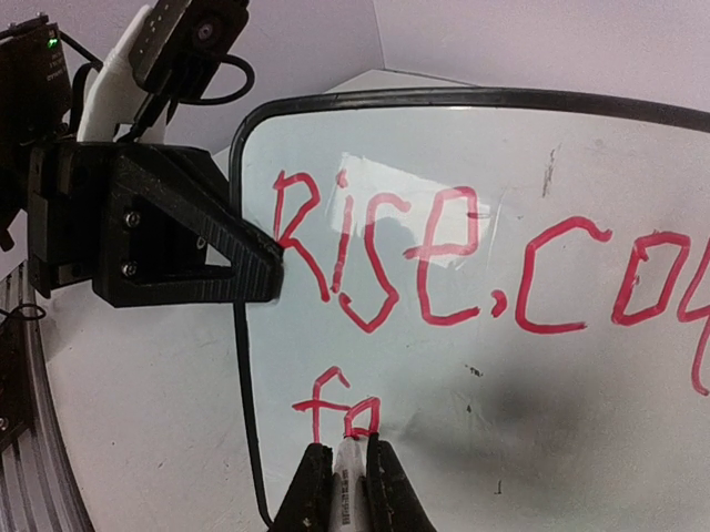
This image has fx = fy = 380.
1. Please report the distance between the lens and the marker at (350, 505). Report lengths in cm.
7.0 cm
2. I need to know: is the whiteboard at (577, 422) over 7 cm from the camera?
Yes
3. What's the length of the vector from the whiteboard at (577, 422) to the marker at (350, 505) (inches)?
2.9 in
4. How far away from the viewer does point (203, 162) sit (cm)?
15.6 cm
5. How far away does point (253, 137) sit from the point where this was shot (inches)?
4.9 in
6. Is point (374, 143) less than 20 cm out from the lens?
Yes
